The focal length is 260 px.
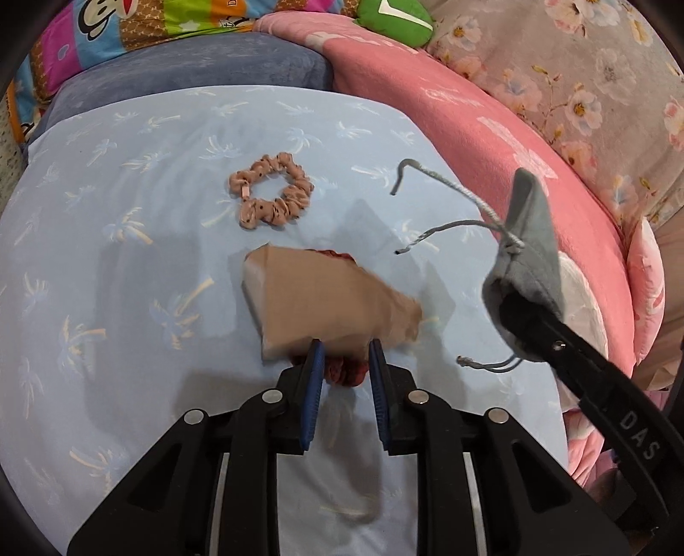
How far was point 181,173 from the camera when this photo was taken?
0.19m

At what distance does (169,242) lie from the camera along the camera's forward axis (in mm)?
160

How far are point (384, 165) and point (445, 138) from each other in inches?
8.99

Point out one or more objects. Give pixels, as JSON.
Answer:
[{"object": "blue palm-print bed sheet", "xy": [107, 278]}]

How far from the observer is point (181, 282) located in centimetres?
15.2

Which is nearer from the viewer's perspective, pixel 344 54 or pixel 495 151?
pixel 495 151

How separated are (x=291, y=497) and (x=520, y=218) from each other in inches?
7.56

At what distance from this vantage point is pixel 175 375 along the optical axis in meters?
0.13

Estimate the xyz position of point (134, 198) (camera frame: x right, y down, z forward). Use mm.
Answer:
(-185, -71, 163)

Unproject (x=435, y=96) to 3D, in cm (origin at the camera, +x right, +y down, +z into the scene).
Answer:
(17.0, -35.8, 40.2)

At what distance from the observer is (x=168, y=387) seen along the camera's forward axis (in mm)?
121

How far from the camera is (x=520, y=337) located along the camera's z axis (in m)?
0.10

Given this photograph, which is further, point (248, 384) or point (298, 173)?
point (298, 173)

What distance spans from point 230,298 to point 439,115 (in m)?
0.47

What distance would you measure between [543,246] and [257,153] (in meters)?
0.25

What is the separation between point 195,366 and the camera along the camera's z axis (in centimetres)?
13.3

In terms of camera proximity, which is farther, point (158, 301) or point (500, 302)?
point (158, 301)

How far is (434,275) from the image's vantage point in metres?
0.23
